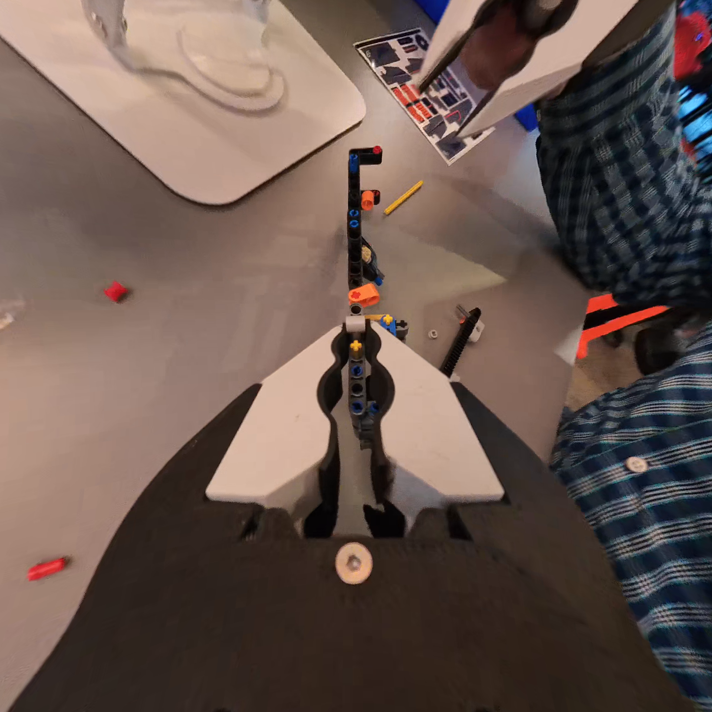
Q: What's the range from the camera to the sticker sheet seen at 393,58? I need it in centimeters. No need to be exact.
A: Its depth is about 35 centimetres.
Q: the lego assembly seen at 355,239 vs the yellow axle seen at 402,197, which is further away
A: The yellow axle, I'd say.
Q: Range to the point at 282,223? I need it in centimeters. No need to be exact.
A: Looks like 22 centimetres.
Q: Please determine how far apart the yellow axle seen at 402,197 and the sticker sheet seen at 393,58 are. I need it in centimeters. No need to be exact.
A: ~21 centimetres
